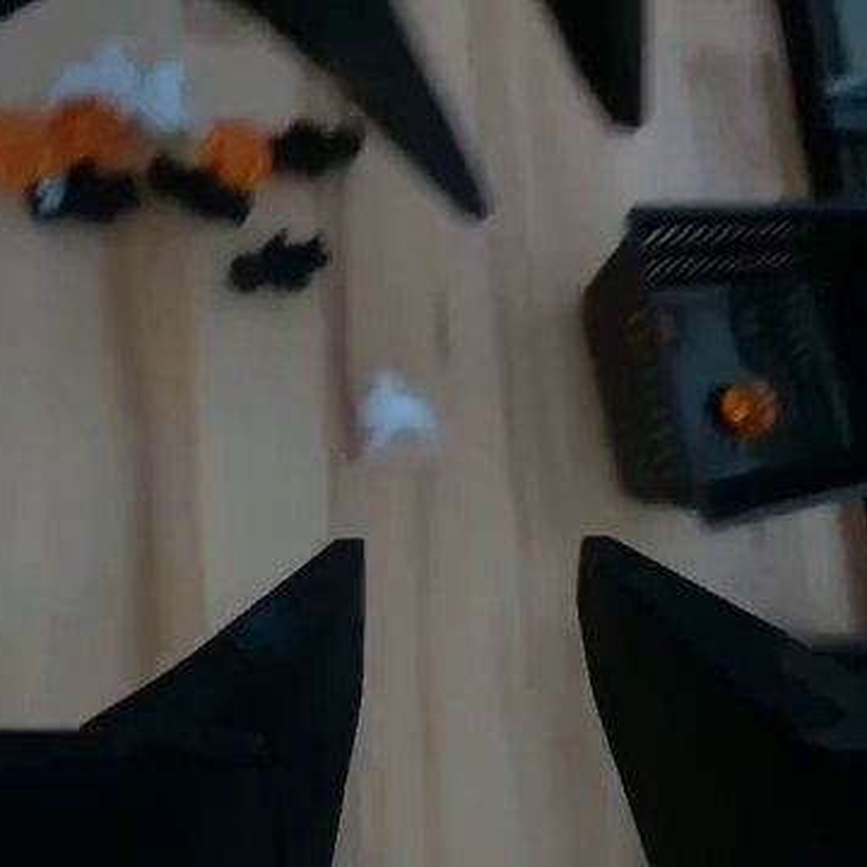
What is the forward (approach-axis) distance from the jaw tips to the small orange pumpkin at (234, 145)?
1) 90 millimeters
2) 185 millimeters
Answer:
2)
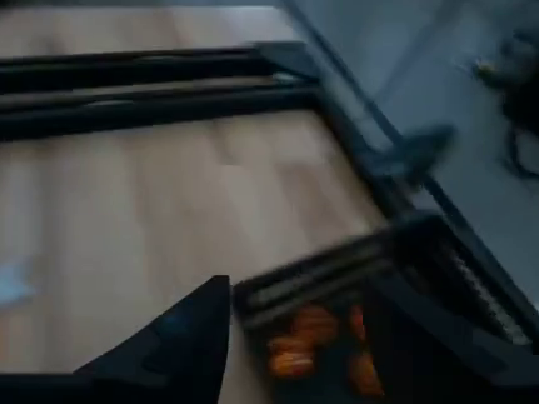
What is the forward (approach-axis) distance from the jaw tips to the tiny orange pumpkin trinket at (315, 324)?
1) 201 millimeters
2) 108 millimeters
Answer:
2)
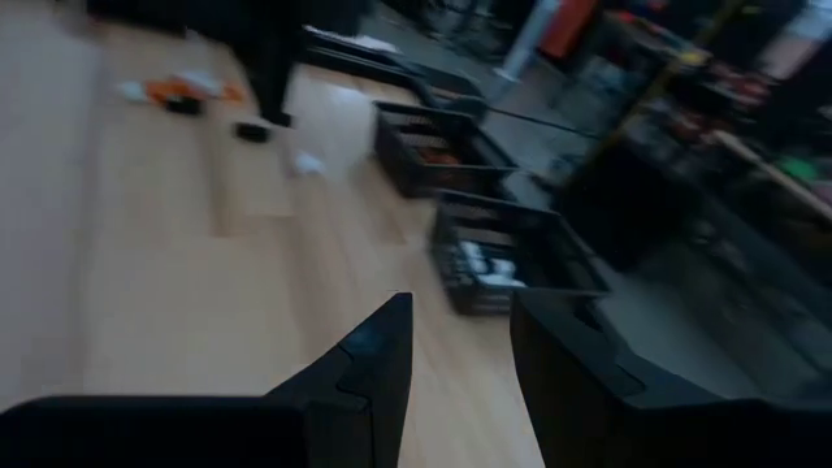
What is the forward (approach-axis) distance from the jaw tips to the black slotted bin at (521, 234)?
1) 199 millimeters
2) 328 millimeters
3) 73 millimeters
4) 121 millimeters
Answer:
2)
